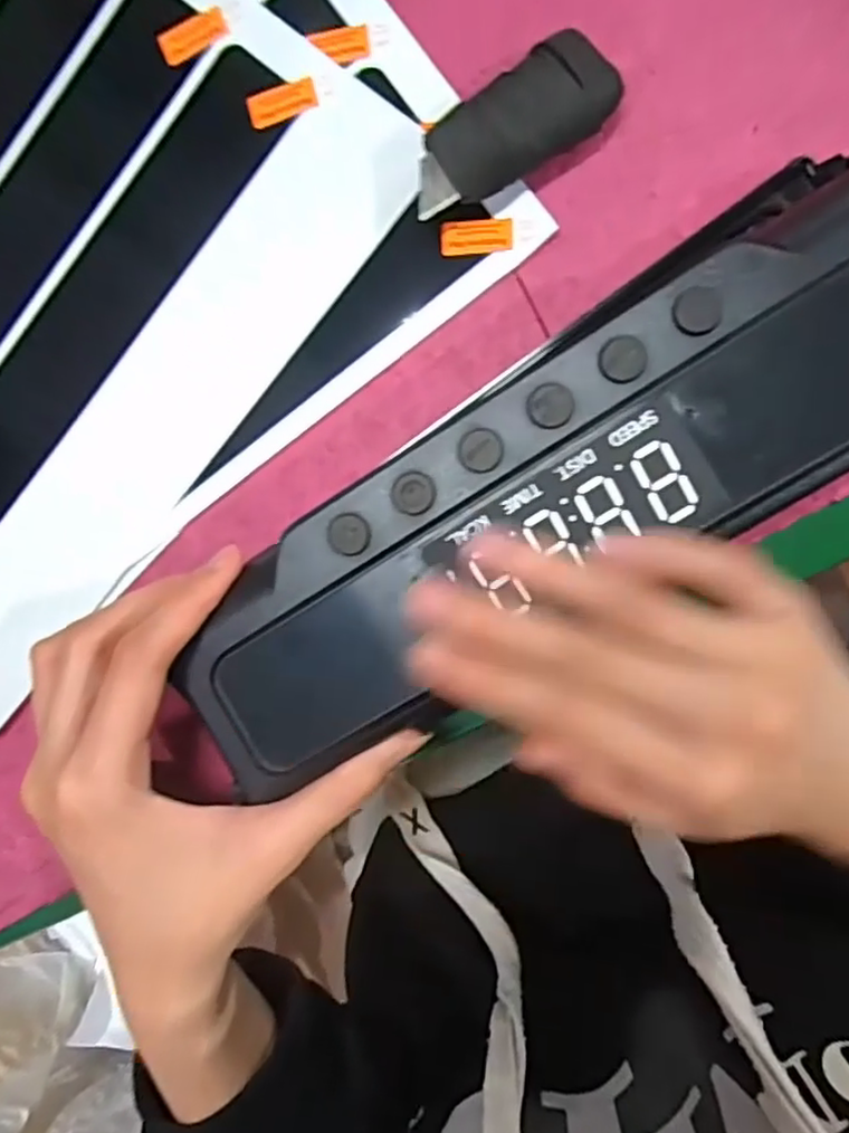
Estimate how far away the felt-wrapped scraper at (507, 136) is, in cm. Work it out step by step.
Opposite edges: (417, 212), (610, 63)
Actual span ≈ 7.4 cm
Span in the image = √((610 - 417)² + (212 - 63)²) = 244 px
Focal length ≈ 720 px
Distance = focal length · actual span / span in the image = 720 · 7.4 / 244 = 21.8 cm
